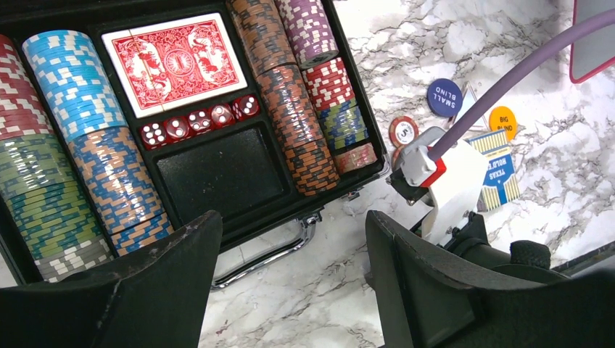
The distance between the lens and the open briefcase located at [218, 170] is 27.4cm.
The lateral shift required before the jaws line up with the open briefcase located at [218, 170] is 7.2cm to the left.
